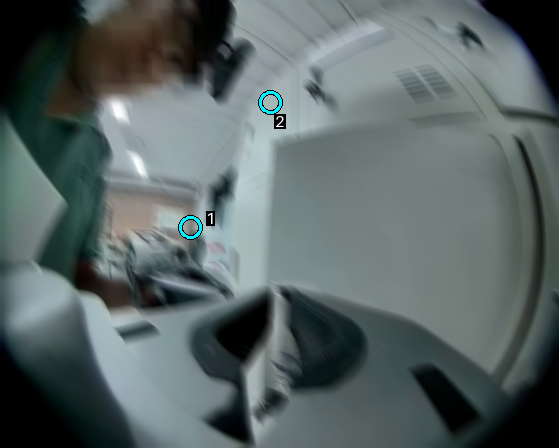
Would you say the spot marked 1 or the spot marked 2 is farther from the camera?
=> I think the spot marked 1.
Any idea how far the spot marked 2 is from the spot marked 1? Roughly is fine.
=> I get 461 cm.
